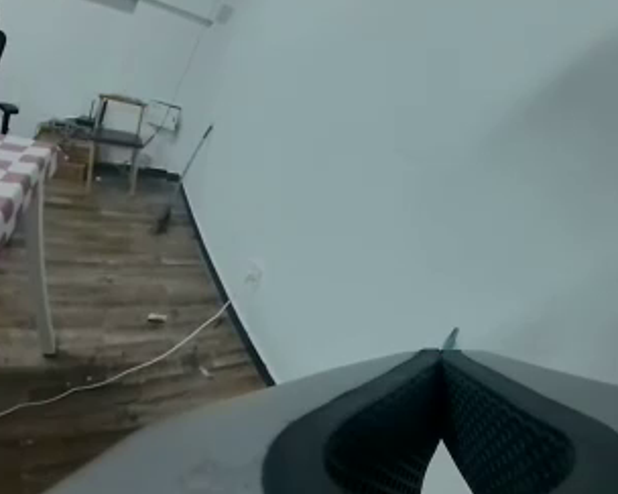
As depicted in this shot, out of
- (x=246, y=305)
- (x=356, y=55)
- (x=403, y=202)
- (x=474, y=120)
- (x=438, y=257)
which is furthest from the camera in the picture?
(x=246, y=305)

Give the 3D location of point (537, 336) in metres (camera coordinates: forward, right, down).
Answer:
(0.420, 0.370, 0.170)

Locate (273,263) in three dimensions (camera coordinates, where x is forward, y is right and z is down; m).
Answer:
(1.218, -0.133, 0.061)

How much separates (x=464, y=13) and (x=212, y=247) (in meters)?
1.675

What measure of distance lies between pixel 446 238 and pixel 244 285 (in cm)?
104.7

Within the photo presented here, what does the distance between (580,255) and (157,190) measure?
2859 millimetres

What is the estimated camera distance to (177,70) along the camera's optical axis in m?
2.459

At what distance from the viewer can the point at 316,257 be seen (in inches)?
38.39

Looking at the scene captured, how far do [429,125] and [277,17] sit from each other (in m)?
1.287

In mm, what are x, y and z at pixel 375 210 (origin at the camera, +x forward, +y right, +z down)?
(757, 160, -90)

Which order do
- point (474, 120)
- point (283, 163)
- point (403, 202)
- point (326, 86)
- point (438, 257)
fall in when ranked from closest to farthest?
point (474, 120)
point (438, 257)
point (403, 202)
point (326, 86)
point (283, 163)

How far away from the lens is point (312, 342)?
100.4 cm

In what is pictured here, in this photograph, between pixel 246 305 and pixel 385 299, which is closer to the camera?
pixel 385 299

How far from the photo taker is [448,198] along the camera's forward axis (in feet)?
1.877

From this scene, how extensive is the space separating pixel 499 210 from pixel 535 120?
0.182m

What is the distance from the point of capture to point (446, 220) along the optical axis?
0.578m

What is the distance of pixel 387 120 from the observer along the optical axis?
72.3 centimetres

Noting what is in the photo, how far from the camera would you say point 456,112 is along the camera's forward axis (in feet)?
1.801

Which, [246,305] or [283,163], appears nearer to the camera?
[283,163]

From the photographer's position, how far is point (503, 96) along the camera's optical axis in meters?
0.455

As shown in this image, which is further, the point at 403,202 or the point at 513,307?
the point at 403,202

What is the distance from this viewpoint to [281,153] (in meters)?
1.194

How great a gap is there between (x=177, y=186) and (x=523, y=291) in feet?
9.483
